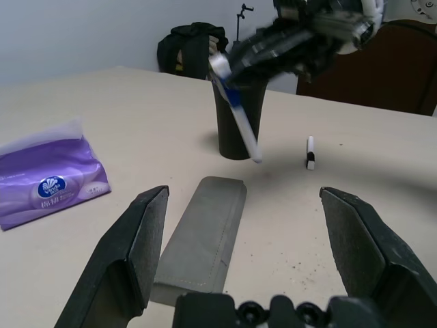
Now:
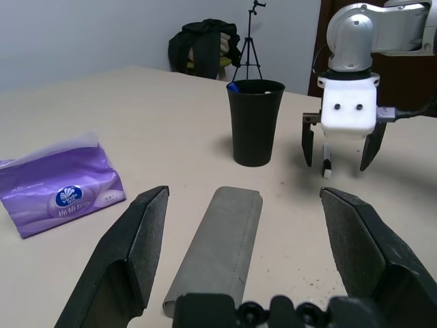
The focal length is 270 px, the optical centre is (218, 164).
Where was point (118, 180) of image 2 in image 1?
[102, 172]
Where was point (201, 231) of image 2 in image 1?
[185, 218]
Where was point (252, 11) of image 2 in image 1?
[241, 15]
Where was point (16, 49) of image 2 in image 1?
[0, 49]
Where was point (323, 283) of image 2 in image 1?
[305, 265]
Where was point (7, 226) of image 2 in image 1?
out of view
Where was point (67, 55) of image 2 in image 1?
[53, 56]
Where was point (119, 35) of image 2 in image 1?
[107, 37]
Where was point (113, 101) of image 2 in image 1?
[100, 100]
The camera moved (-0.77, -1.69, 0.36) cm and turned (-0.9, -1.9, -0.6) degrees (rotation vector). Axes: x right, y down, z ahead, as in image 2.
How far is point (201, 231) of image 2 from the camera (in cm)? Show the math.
Same point in image 1: (185, 218)
Lens distortion: small
Without the rotation = (185, 218) rotated by (0.9, 1.9, 0.6) degrees = (194, 213)
Shift in y = 213 − 231 = -18 px
Pixels from centre = 213 − 164 = 49 px
Depth = (focal length × move down − pixels from centre × move ahead) / shift = (270 × (-1.69) − 49 × 0.36) / (-18) = (-456.3 − 17.64) / (-18) = -473.94 / (-18) = 26.3 cm
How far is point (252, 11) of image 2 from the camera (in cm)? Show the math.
Same point in image 1: (241, 15)
Lens distortion: small
Without the rotation = (241, 15) rotated by (0.9, 1.9, 0.6) degrees = (252, 9)
Shift in y = 9 − 11 = -2 px, too small to triangulate
Depth ≈ 210.3 cm
